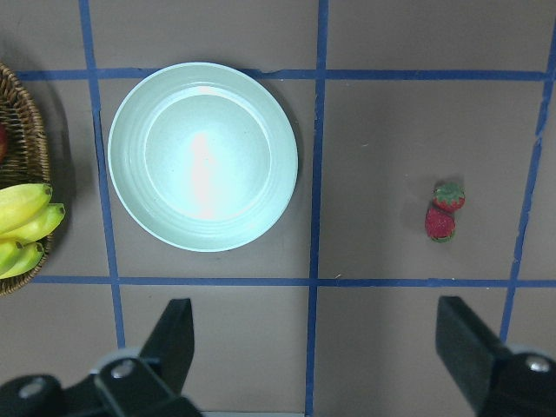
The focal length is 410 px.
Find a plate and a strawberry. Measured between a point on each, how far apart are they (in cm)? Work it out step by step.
Plate: at (203, 149), depth ≈ 43.9 cm
Strawberry: at (448, 199), depth ≈ 43.2 cm
Gap in the image plane ≈ 26.7 cm
Depth gap = 43.9 − 43.2 = 0.7 cm
Total distance = √(gap in the image plane² + depth gap²) = √(26.7² + 0.7²) = 26.7 cm
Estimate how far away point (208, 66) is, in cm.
39.8
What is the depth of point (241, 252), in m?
0.48
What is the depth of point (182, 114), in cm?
42.7
